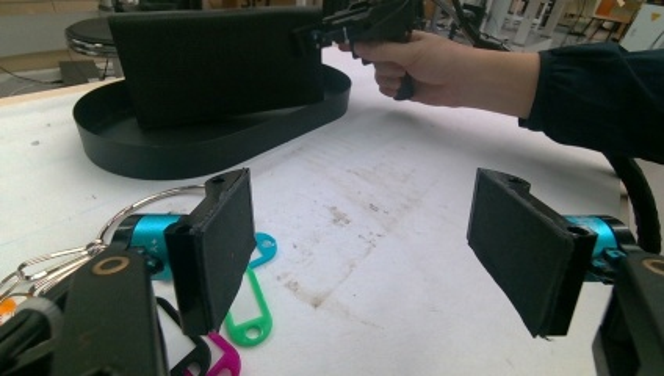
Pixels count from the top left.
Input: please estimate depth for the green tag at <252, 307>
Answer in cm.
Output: 17.9 cm
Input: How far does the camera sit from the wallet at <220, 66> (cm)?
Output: 32.9 cm
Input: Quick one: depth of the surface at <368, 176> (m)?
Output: 0.298 m
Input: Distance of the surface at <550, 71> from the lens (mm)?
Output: 319 mm
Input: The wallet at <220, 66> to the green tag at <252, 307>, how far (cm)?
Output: 24.5 cm
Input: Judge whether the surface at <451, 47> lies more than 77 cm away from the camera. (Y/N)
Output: N
